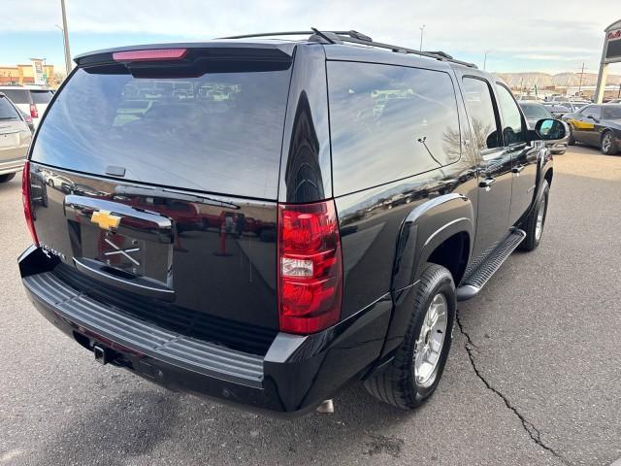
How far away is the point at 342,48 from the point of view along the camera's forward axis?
6.85 feet

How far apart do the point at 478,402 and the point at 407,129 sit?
164 centimetres

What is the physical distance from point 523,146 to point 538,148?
0.53m

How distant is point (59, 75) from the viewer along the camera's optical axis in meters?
58.2

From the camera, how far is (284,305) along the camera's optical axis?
72.6 inches

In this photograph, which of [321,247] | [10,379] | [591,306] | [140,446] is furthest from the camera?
[591,306]

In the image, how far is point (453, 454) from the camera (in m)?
2.40

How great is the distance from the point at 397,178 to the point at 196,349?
3.85 ft

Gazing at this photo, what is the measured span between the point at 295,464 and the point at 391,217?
130cm

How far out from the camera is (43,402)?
2.76 metres

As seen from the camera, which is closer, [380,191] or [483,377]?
[380,191]

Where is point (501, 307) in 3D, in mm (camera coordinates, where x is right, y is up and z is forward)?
(1619, -630, 4074)

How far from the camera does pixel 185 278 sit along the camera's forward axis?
201 centimetres

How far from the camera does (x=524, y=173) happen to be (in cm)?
427

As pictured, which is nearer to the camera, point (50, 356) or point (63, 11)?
point (50, 356)

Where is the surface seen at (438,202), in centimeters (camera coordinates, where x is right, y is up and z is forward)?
(67, 16, 251)

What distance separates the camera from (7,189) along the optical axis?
856 cm

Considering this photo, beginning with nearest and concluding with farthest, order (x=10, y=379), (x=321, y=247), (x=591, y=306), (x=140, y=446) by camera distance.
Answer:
(x=321, y=247) < (x=140, y=446) < (x=10, y=379) < (x=591, y=306)

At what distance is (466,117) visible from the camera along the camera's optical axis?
3.11 meters

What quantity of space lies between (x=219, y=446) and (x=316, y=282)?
1.22 metres

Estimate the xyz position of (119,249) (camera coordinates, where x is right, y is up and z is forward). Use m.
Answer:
(-0.87, -0.07, 2.18)

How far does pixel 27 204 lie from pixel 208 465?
1.71 meters

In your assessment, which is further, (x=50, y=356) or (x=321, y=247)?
(x=50, y=356)
